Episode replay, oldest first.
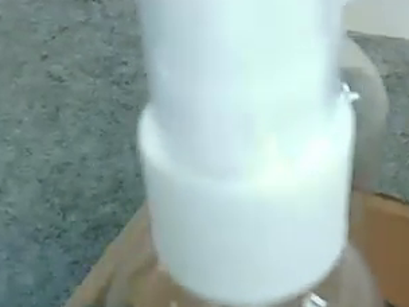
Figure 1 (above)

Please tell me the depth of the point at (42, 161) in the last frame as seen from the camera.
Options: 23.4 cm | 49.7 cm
23.4 cm

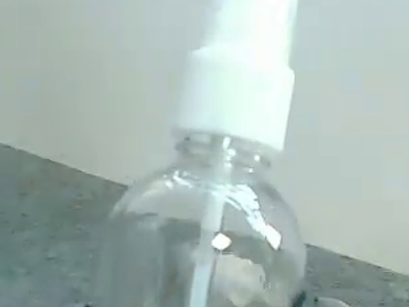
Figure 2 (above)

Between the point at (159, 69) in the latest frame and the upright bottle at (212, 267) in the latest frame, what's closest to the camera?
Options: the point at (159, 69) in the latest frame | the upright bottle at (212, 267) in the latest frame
the upright bottle at (212, 267) in the latest frame

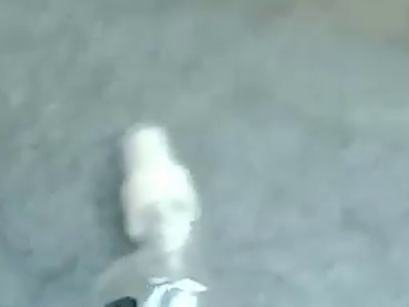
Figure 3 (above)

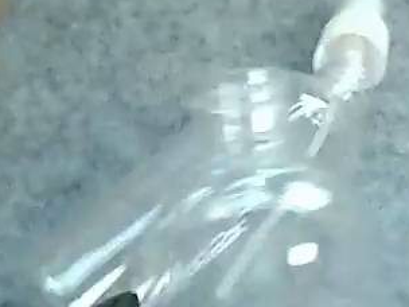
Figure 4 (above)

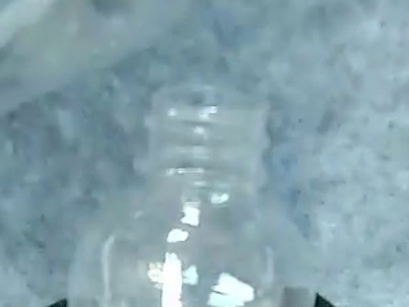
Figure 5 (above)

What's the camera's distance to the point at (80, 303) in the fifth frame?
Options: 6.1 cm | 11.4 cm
11.4 cm

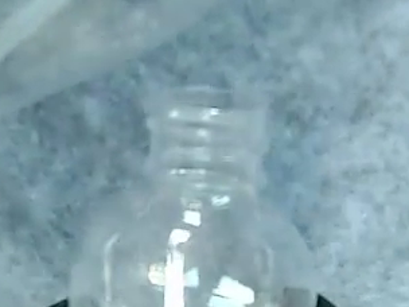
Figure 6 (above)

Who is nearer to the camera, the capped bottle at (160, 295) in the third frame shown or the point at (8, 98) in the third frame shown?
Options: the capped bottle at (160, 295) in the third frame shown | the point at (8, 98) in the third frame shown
the capped bottle at (160, 295) in the third frame shown

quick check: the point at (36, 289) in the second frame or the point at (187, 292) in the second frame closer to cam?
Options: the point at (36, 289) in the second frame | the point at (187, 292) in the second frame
the point at (187, 292) in the second frame

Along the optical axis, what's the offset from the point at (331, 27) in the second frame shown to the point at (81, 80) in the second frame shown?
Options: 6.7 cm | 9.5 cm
9.5 cm

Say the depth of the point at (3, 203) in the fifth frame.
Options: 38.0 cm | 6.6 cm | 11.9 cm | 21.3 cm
11.9 cm

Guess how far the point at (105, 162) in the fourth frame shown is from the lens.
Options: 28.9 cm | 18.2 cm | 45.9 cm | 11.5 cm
18.2 cm

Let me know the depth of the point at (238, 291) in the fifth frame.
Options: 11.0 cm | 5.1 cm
11.0 cm

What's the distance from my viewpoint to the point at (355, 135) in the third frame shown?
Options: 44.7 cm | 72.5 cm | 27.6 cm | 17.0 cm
27.6 cm

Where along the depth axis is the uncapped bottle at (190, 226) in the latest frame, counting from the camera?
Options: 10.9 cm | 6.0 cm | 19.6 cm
10.9 cm

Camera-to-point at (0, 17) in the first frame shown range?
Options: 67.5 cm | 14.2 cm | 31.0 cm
31.0 cm

